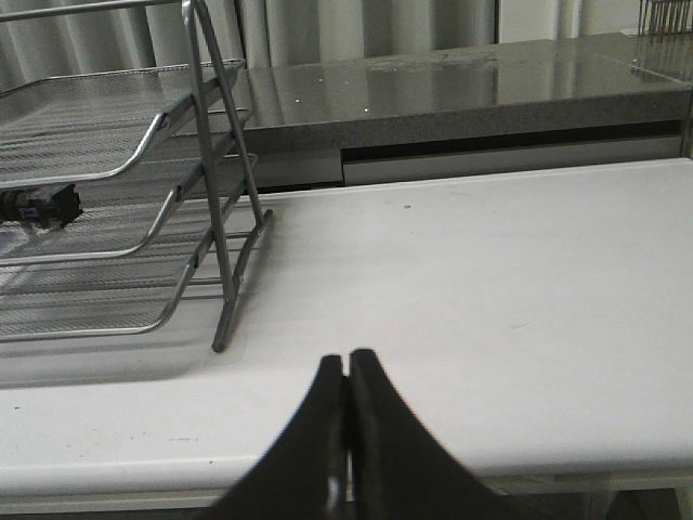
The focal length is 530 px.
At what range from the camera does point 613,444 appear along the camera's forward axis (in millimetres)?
326

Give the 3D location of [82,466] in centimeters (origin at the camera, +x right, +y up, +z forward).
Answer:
(-16.9, -14.2, 35.0)

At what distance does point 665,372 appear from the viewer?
375 mm

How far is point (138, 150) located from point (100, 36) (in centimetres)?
110.4

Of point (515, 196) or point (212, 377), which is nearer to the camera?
point (212, 377)

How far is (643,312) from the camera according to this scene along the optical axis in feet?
1.427

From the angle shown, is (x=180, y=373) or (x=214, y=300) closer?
(x=180, y=373)

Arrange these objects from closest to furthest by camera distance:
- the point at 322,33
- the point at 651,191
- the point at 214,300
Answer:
the point at 214,300, the point at 651,191, the point at 322,33

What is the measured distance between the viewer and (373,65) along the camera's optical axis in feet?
3.692

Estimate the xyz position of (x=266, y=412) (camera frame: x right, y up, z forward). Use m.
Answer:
(-0.054, -0.116, 0.376)

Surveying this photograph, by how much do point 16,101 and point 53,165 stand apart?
0.273 m

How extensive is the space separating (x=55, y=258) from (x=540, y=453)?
35.0 centimetres

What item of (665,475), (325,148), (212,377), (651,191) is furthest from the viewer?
(325,148)

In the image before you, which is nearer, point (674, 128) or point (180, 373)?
point (180, 373)

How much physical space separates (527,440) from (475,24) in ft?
3.625

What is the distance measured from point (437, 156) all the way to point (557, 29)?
68.7cm

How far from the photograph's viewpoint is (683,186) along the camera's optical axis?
0.644 meters

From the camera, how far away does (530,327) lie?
1.416ft

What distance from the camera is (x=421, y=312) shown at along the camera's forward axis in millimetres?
465

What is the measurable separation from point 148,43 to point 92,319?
3.298 feet

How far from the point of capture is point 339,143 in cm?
72.6

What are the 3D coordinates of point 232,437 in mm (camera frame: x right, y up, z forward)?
(-74, -127, 359)

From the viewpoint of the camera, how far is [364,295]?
0.499m
